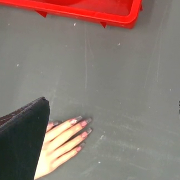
L/R offset from the gripper to the nails seen at x=83, y=123 = left by 68 mm
the nails seen at x=83, y=123 offset from fingertips along pointing direction = 117 mm
